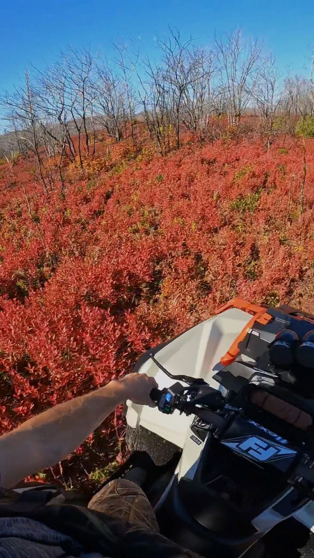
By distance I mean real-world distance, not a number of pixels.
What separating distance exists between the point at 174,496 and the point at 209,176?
1013 cm

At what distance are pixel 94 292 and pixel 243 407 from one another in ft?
11.1

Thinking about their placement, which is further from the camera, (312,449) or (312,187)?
(312,187)

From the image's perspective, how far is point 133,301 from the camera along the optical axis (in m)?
4.98

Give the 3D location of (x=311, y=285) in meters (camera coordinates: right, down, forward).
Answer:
(2.20, 0.10, 4.92)

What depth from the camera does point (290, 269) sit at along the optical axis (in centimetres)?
512

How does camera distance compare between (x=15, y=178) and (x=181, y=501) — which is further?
(x=15, y=178)

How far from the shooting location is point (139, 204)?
9375mm

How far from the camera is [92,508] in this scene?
1.30 meters

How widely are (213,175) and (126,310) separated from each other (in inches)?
290

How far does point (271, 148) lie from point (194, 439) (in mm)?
14638

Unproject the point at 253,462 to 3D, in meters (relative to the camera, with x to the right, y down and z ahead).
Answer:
(0.36, 0.68, 1.27)

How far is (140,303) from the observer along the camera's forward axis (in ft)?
15.6

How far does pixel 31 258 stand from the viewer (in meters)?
6.54

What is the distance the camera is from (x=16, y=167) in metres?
27.7

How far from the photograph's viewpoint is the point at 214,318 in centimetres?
240

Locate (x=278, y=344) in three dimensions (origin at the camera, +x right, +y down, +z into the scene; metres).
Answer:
(0.67, 0.36, 1.91)

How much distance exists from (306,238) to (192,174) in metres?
5.64

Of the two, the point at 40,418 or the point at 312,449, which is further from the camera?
the point at 312,449

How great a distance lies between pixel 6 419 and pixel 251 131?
72.7 ft

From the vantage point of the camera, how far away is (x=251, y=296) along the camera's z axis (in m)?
4.49

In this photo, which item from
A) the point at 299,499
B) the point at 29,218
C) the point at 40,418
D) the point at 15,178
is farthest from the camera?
the point at 15,178

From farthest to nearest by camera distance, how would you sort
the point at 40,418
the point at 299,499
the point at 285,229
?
the point at 285,229, the point at 299,499, the point at 40,418
